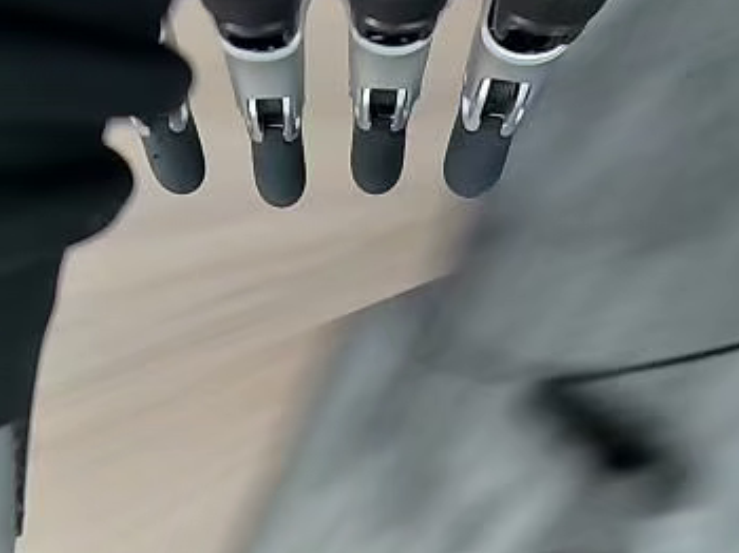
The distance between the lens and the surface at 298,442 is 859 mm.
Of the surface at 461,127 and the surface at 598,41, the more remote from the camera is the surface at 598,41.
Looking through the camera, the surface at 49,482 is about 458 mm away.
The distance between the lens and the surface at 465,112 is 176 mm.
